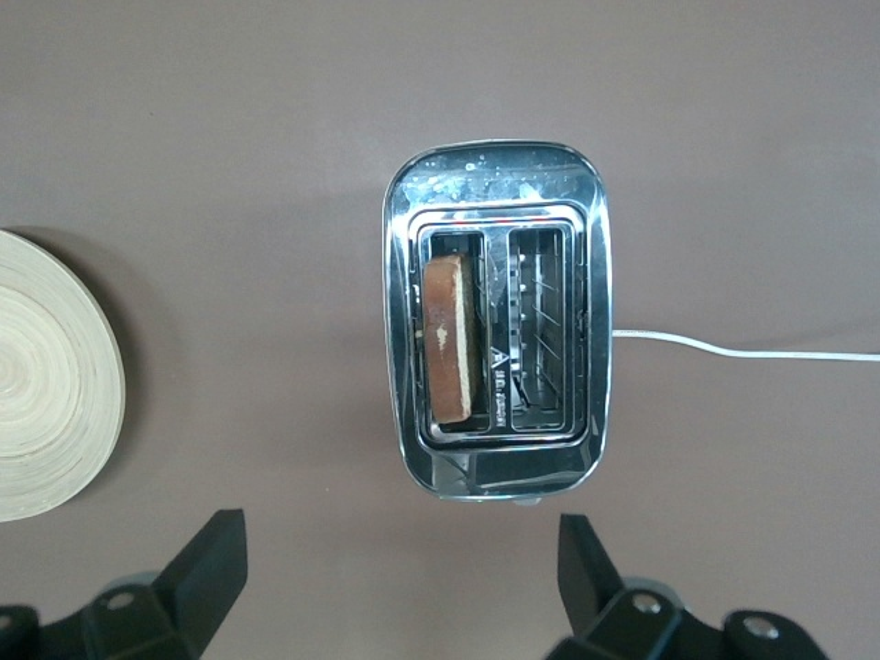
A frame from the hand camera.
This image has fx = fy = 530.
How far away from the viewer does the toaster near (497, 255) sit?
Approximately 0.357 m
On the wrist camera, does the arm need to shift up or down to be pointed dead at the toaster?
Up
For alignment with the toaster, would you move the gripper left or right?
Right
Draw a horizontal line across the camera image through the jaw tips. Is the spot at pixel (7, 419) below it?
No
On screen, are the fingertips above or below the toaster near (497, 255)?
Below
